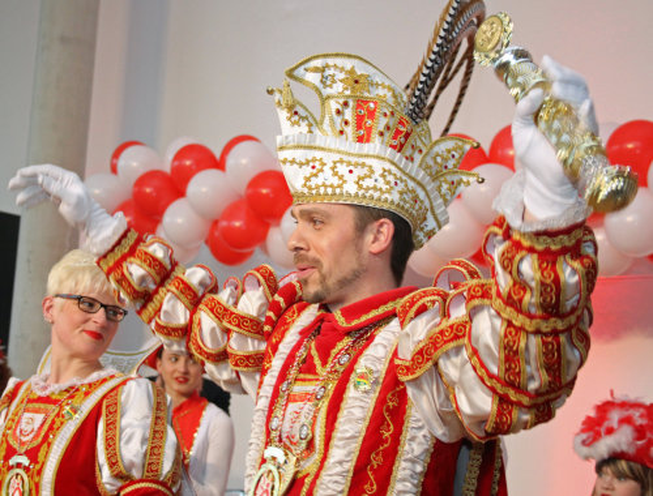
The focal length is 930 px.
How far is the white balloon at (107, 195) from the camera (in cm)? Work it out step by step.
Edges: (92, 174), (121, 203)
Real size ≈ 28.1 cm
Size in the image = √((121 − 92)² + (203 − 174)²) = 41 px
Distance from the camera = focal length × real size ÷ size in the image = 930 × 28.1 ÷ 41 = 637.4 cm
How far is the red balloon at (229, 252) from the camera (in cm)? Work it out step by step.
Edges: (208, 229), (248, 260)
Real size ≈ 31.2 cm
Size in the image = √((248 − 208)² + (260 − 229)²) = 51 px
Distance from the camera = focal length × real size ÷ size in the image = 930 × 31.2 ÷ 51 = 568.9 cm
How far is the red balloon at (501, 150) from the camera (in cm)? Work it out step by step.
Edges: (509, 125), (511, 170)
Real size ≈ 22.8 cm
Size in the image = √((511 − 509)² + (170 − 125)²) = 45 px
Distance from the camera = focal length × real size ÷ size in the image = 930 × 22.8 ÷ 45 = 471.2 cm
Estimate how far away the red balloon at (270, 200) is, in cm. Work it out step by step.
Edges: (268, 170), (268, 223)
Real size ≈ 30.5 cm
Size in the image = 223 − 170 = 53 px
Distance from the camera = focal length × real size ÷ size in the image = 930 × 30.5 ÷ 53 = 535.2 cm
